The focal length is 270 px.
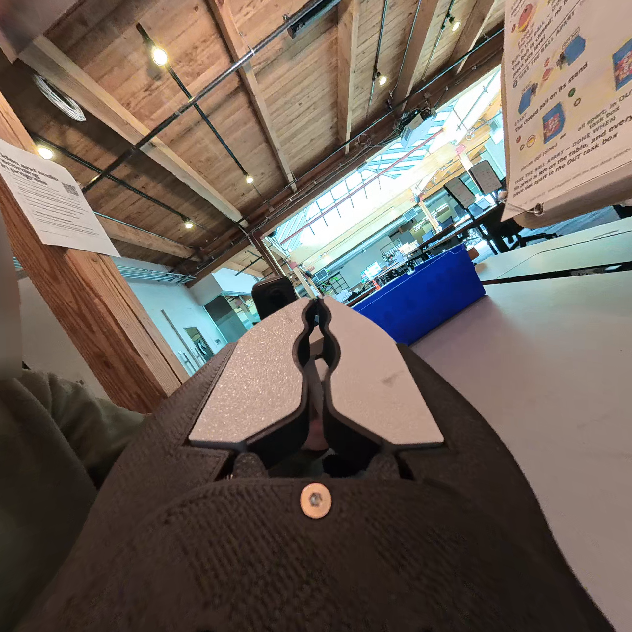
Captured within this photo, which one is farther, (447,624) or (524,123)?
(524,123)

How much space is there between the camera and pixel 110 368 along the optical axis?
33.93 inches

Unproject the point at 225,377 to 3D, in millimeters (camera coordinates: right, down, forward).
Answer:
(-28, 19, 81)

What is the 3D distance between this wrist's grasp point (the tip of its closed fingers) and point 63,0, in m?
1.746

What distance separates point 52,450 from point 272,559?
16.69 inches

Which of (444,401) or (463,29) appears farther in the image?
(463,29)

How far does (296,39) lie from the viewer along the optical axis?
2.875 meters

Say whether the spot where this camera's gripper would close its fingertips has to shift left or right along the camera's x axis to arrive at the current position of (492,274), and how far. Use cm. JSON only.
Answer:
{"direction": "right", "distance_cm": 39.4}

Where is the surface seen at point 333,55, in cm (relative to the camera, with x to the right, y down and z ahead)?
(21.7, -326.6, 332.8)

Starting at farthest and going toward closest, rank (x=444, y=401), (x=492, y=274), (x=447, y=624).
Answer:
(x=492, y=274), (x=444, y=401), (x=447, y=624)

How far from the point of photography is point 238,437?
2.54 inches

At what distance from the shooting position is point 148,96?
2.511 meters

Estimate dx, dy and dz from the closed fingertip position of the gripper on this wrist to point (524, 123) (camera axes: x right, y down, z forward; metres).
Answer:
(0.224, -0.198, 0.140)

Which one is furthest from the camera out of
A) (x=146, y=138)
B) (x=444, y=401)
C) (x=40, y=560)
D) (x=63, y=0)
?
(x=146, y=138)

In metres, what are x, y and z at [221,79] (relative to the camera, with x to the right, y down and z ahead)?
(-0.827, -2.059, 2.309)

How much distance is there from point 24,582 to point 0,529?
52 mm

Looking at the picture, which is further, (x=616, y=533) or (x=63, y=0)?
(x=63, y=0)

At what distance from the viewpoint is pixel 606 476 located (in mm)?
125

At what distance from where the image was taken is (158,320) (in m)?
4.215

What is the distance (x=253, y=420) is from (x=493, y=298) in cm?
48.8

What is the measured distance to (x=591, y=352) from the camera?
7.98 inches

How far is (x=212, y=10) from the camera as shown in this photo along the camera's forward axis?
218.1 centimetres

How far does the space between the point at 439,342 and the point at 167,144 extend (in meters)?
3.845

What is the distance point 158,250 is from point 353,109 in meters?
4.029

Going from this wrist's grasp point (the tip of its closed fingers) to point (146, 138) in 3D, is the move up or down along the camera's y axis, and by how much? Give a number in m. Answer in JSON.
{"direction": "up", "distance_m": 1.580}

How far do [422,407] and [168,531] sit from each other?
6.2 centimetres

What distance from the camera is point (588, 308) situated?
0.256 m
